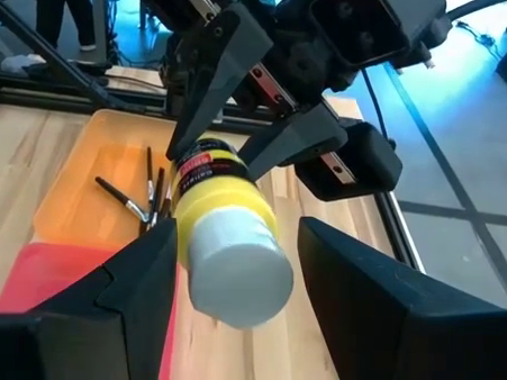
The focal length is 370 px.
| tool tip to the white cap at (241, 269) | 0.020 m. |
